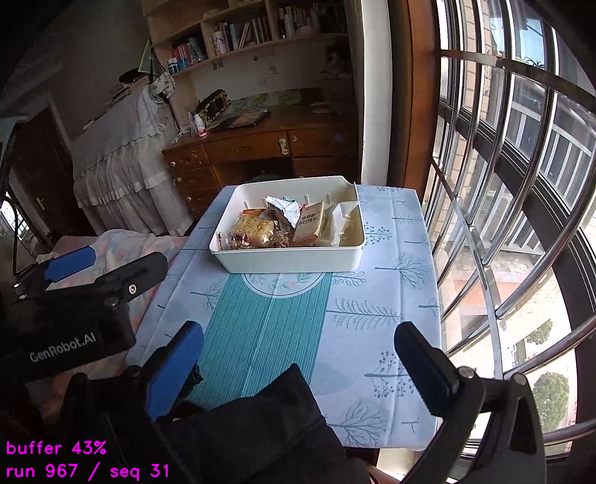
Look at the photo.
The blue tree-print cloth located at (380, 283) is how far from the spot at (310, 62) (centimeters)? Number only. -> 141.5
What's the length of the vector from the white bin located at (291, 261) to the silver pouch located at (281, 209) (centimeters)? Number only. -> 11.6
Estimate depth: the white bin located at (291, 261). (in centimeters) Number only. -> 45.0
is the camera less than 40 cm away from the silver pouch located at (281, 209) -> no
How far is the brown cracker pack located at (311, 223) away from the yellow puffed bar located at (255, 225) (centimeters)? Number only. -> 13.1
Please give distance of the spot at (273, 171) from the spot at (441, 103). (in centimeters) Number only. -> 127.7
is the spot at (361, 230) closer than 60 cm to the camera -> yes
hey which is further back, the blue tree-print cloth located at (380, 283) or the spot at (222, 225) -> spot at (222, 225)
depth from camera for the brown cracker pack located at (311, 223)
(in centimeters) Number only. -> 45.6
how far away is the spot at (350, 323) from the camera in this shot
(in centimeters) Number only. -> 40.1
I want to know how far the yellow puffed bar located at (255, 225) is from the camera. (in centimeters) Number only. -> 50.3
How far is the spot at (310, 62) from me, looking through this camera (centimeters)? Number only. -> 104.8
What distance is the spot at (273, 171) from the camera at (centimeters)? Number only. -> 158.4
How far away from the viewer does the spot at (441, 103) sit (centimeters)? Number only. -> 48.2
